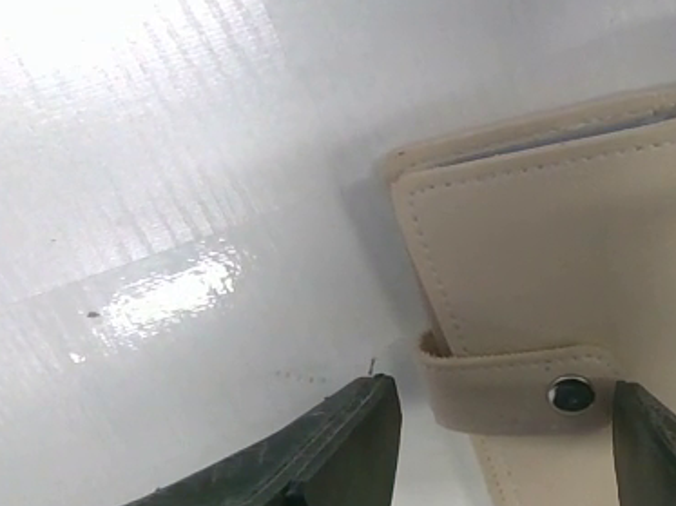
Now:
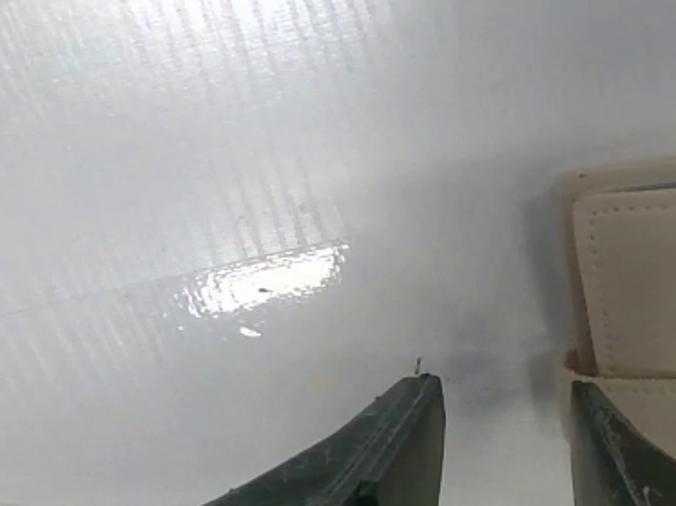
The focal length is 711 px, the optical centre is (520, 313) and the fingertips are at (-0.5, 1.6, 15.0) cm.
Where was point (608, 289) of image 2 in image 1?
[441, 268]
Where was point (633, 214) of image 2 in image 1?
[450, 190]
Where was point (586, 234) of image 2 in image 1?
[408, 216]
